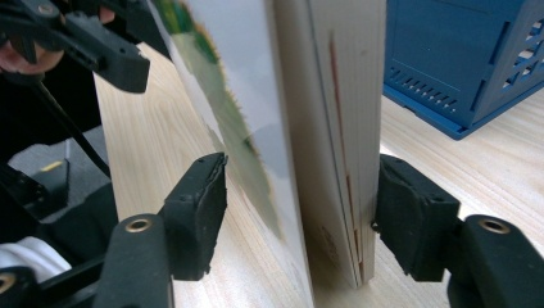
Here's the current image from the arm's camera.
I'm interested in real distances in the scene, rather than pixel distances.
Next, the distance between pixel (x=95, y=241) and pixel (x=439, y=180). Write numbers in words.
twelve inches

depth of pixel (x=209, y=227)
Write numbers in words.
three inches

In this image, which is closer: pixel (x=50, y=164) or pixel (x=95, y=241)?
pixel (x=95, y=241)

